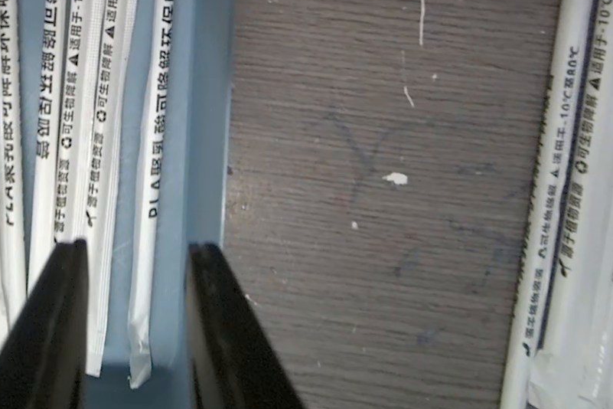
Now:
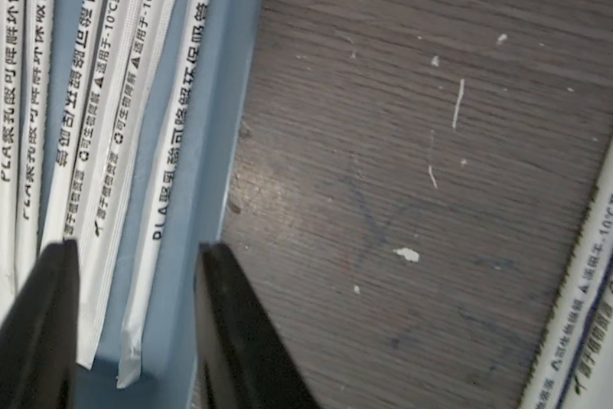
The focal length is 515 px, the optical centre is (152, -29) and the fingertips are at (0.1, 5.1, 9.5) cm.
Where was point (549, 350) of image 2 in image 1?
[534, 240]
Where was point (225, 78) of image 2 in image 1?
[204, 34]
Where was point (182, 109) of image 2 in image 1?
[163, 73]
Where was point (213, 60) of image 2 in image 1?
[190, 16]
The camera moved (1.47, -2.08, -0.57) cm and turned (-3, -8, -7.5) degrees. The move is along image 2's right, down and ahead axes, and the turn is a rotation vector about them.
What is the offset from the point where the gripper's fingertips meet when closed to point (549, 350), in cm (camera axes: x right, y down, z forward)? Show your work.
Match in image 1: (534, 240)
Lens distortion: small, but non-square pixels can throw off triangulation
Depth ≈ 17.9 cm
Right of the camera ≈ 13.9 cm
Down from the camera ≈ 12.3 cm
From the fingertips = (right, down, depth) - fingertips = (13.9, 12.3, 17.9) - (0.1, 5.1, 9.5) = (13.8, 7.2, 8.4) cm
Would closing now pinch that exact spot? no
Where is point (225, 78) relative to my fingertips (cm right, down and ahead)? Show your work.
Match in image 1: (204, 34)
Lens distortion: small
Without the rotation = (204, 34) rotated by (3, 8, 7.5) degrees = (270, 19)
Disparity in y = 19 - 78 = -59 px
Pixels from centre = 19 - (-29) = 48 px
Depth = (focal length × move down - pixels from centre × move ahead) / disparity = (515 × (-2.08) - 48 × (-0.57)) / (-59) = (-1071.2 - (-27.36)) / (-59) = -1043.84 / (-59) = 17.7 cm
Right of the camera ≈ 2.5 cm
Down from the camera ≈ 3.4 cm
From the fingertips = (right, down, depth) - fingertips = (2.5, 3.4, 17.7) - (0.1, 5.1, 9.5) = (2.4, -1.7, 8.2) cm
Would closing now pinch that exact spot? no
